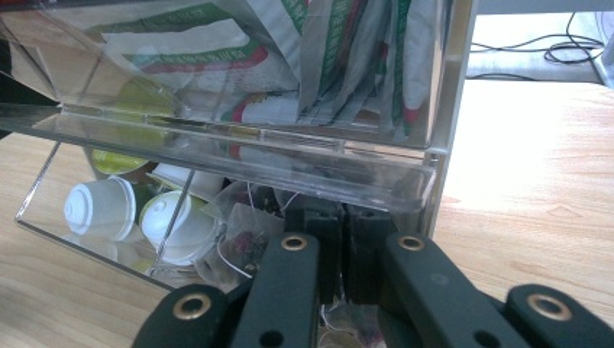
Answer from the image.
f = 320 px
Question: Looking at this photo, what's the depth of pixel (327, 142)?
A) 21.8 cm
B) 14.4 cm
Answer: B)

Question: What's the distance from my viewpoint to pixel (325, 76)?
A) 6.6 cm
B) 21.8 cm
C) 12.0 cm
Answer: C)

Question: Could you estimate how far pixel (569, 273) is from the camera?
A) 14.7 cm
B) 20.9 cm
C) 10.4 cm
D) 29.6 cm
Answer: B)

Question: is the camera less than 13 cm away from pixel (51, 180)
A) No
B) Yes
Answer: A)

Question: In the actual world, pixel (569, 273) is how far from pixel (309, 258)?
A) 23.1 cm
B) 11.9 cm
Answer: A)

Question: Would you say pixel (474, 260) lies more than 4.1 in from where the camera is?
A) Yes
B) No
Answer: A)

